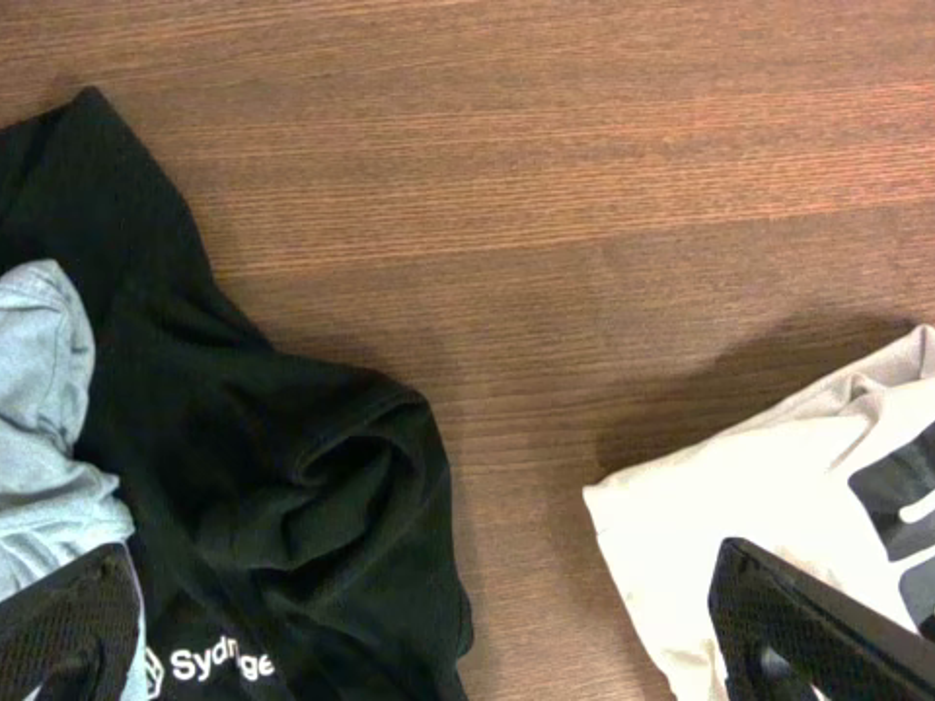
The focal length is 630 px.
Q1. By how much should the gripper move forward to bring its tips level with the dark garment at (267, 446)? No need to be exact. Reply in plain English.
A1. In the gripper's forward direction, the gap from the tips to the dark garment at (267, 446) measures 15cm.

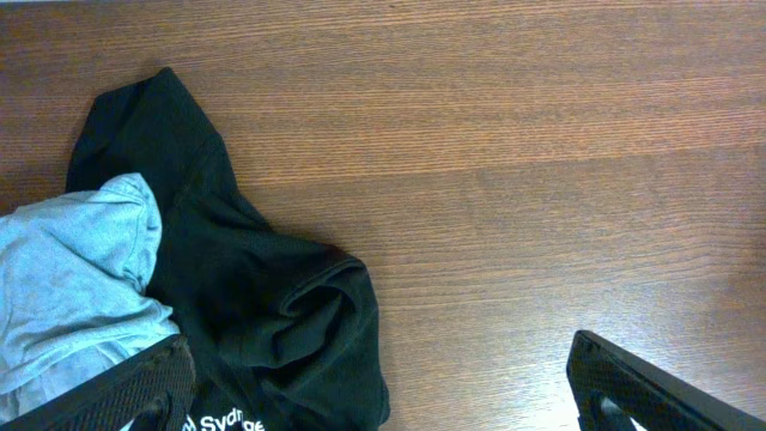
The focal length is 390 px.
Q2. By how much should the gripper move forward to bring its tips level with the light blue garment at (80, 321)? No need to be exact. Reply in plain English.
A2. In the gripper's forward direction, the gap from the tips to the light blue garment at (80, 321) measures 11cm.

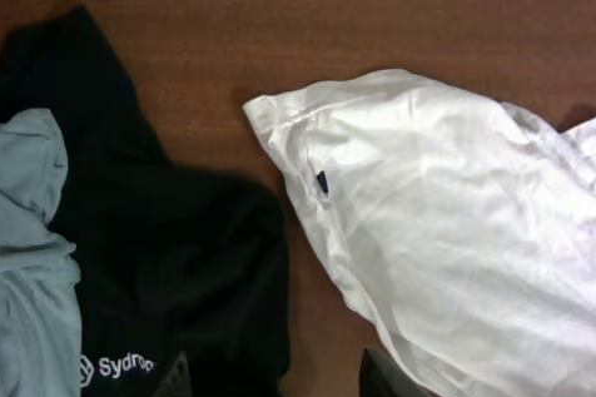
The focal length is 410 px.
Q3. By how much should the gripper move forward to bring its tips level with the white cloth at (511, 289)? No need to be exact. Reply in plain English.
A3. In the gripper's forward direction, the gap from the tips to the white cloth at (511, 289) measures 19cm.

